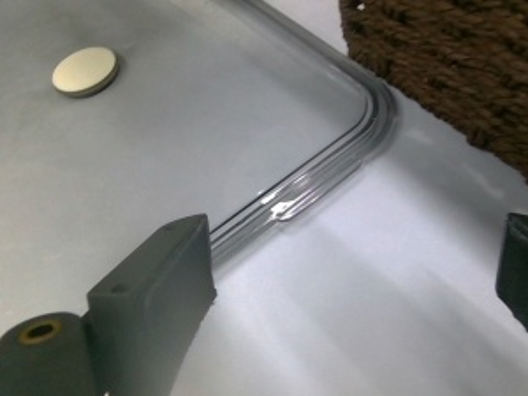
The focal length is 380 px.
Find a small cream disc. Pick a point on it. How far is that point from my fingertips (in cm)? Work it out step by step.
Where the fingertips would meet: at (351, 232), depth ~ 11.2 cm
Small cream disc: at (85, 73), depth ~ 20.5 cm
Forward = object depth - fingertip depth = 20.5 - 11.2 = 9.3 cm
Right of the fingertips ~ -13.6 cm
Down from the fingertips ~ -8.1 cm
Total distance = sqrt(forward**2 + right**2 + down**2) = sqrt(9.3**2 + (-13.6)**2 + (-8.1)**2) = 18.4 cm
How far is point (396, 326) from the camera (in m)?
0.124
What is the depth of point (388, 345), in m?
0.121
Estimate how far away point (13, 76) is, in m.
0.220
